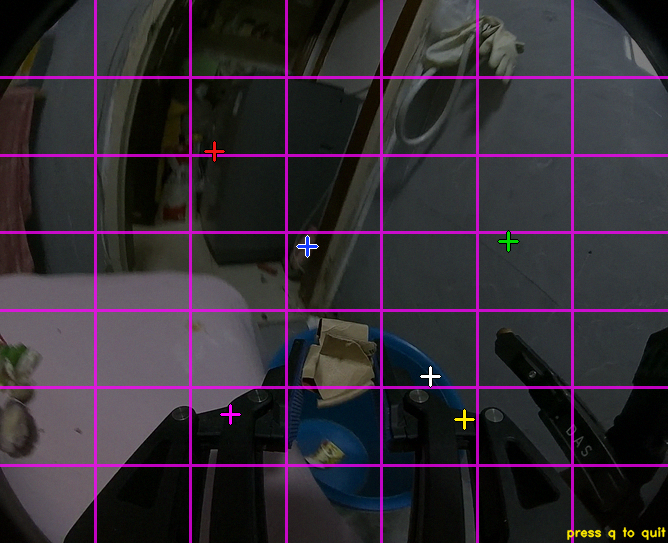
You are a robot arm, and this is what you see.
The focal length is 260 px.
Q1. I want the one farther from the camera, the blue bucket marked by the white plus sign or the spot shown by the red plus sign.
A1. spot shown by the red plus sign

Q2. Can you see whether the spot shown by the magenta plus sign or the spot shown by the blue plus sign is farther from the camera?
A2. spot shown by the blue plus sign

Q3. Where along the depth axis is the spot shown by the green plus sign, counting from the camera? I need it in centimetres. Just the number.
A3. 51.0

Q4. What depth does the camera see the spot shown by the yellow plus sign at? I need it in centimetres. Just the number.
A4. 6.6

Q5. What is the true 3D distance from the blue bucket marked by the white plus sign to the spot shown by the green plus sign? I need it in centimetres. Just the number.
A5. 39.7

